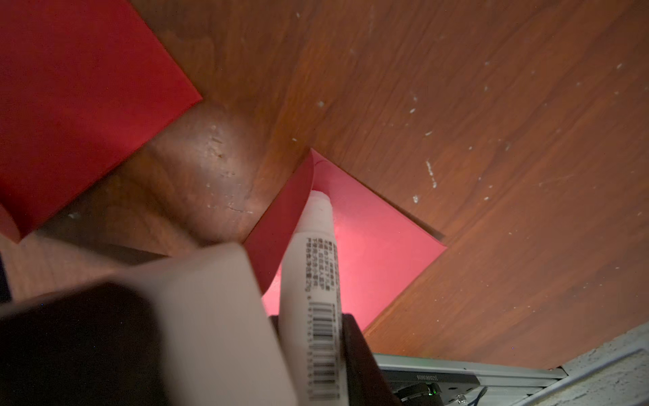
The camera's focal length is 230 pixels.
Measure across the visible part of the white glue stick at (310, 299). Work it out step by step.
True size ~ 2.2 cm
Edges: (280, 302), (339, 297)
Apparent size = sqrt((339 - 280)**2 + (302 - 297)**2) = 59 px
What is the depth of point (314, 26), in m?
0.081
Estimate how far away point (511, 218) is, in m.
0.153
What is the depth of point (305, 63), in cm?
8.6
